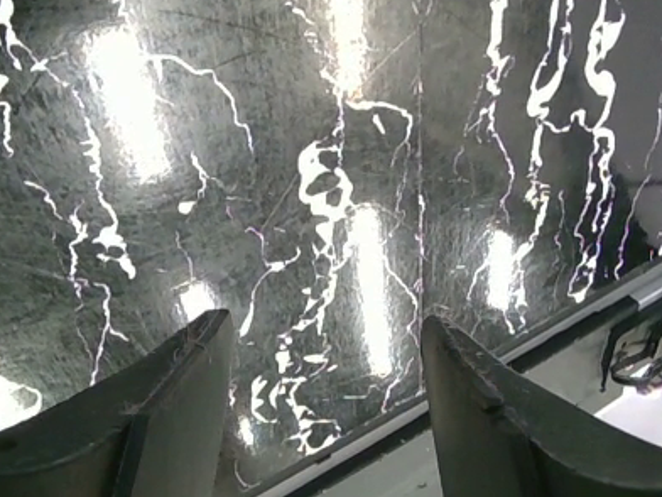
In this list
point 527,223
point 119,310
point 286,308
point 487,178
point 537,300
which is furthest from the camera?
point 537,300

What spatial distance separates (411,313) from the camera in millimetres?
371

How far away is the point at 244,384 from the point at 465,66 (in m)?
0.186

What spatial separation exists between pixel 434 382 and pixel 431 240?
21.3 centimetres

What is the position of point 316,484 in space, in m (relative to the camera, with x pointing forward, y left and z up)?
(0.416, 0.009, -0.148)

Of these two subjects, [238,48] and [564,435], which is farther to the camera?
[238,48]

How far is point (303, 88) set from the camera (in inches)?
10.16

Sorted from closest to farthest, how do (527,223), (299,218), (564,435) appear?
(564,435), (299,218), (527,223)

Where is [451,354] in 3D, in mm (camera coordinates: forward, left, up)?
(119, -22, -19)

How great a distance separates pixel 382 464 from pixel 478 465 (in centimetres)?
36.1

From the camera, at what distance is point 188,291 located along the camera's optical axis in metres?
0.282

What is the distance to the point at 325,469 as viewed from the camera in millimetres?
413

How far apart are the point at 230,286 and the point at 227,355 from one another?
15.3cm

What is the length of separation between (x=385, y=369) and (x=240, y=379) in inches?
3.82

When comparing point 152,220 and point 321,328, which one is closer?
point 152,220

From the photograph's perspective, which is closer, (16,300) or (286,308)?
(16,300)

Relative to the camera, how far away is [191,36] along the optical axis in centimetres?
22.4

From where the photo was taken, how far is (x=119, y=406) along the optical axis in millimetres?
88

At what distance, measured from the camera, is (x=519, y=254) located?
39.6 cm

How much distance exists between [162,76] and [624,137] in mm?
284

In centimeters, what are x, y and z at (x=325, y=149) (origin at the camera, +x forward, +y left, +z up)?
(27.9, 0.3, 4.2)

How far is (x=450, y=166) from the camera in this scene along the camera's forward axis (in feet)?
1.064

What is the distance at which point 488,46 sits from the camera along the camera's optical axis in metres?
0.296
